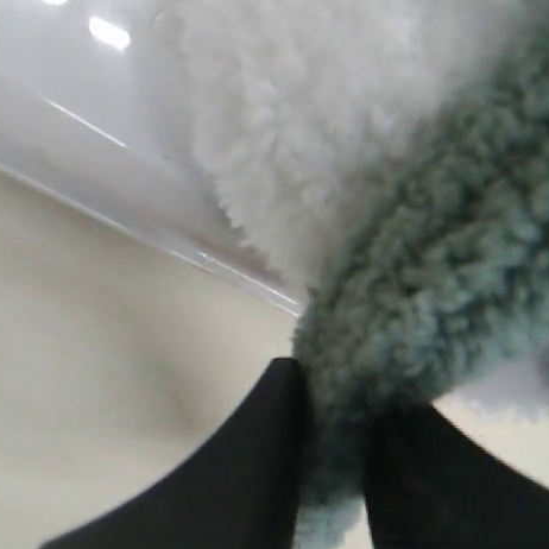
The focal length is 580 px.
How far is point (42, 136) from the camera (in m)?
0.154
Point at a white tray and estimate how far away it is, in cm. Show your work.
Pixel: (65, 92)
Opposite edges: (85, 211), (177, 23)
Size in pixels = sqrt((177 - 85)^2 + (211 - 23)^2) = 209 px
Real size: about 5.7 cm
Depth = focal length * real size / size in pixels = 580 * 5.7 / 209 = 15.8 cm
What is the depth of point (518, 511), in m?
0.061
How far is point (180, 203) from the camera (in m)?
0.176
